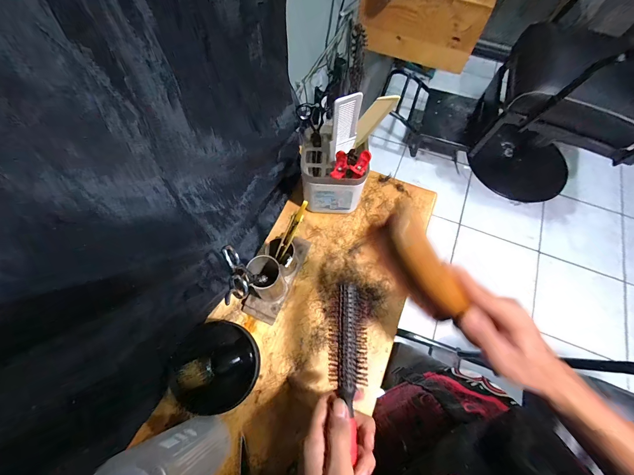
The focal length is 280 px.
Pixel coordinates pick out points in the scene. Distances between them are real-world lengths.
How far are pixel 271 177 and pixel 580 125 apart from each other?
4.373ft

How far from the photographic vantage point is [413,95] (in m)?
1.536

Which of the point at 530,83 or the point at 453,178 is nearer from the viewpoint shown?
the point at 530,83

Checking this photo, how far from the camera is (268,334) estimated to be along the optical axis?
14.87 inches

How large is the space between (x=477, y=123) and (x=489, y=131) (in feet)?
0.224

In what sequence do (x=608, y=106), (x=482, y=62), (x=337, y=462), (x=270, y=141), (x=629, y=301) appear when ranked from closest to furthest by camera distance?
1. (x=337, y=462)
2. (x=270, y=141)
3. (x=608, y=106)
4. (x=629, y=301)
5. (x=482, y=62)

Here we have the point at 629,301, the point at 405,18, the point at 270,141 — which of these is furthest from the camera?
the point at 629,301

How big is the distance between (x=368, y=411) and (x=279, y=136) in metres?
0.364

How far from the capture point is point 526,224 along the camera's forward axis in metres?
1.448

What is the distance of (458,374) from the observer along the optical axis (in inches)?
18.66

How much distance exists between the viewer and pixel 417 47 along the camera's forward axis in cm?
81.8

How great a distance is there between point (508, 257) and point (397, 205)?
4.147 feet

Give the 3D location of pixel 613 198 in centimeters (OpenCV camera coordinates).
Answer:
(154.8, -20.4, 145.7)

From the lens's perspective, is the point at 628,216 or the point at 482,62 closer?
the point at 628,216

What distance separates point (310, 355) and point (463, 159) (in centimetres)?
155.3

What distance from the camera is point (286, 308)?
39.3cm

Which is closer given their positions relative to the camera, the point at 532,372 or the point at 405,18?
the point at 532,372

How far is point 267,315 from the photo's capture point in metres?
0.375

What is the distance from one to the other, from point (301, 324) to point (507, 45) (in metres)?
2.620

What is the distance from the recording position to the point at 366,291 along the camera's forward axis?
15.74 inches

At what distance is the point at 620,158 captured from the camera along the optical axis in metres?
1.168

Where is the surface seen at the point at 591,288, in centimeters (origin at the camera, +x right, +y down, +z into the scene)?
(129.4, 24.2, 132.0)

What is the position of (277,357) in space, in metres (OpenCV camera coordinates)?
(-0.051, 0.158, 0.368)
